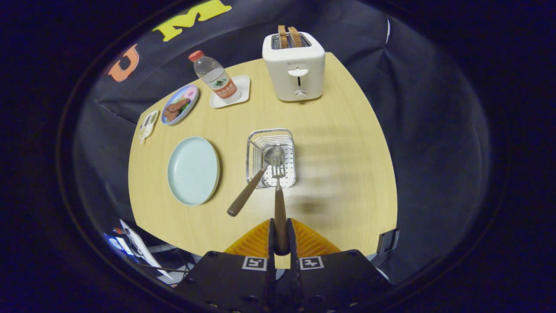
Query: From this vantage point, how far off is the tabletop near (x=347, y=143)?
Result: around 29.0 cm
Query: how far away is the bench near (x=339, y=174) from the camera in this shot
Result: around 27.9 cm
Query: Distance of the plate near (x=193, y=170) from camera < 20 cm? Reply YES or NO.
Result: NO
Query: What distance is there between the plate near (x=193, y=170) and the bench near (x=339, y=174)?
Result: around 36.6 cm
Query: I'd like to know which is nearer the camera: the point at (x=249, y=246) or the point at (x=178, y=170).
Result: the point at (x=249, y=246)
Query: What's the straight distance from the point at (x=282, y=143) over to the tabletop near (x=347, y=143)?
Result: around 15.0 cm
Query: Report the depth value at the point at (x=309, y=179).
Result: around 28.7 cm
